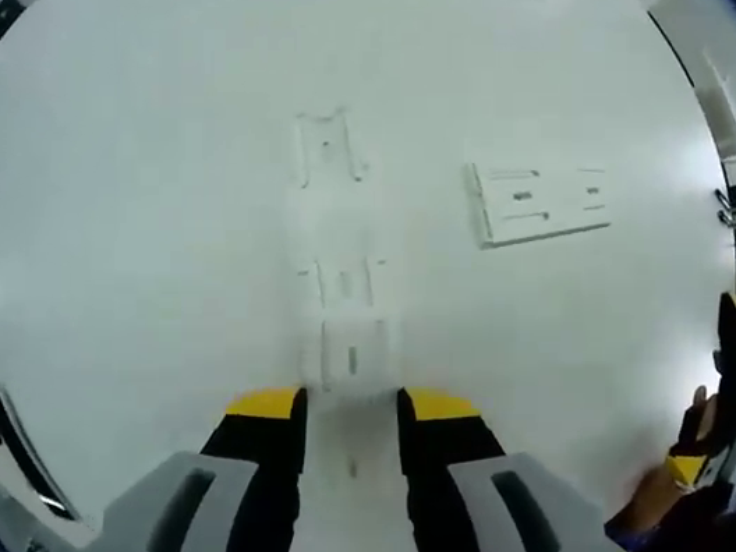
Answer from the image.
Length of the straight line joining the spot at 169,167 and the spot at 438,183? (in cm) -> 13.8
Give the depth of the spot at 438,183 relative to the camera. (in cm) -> 13.1
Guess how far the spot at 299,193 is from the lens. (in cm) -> 12.6
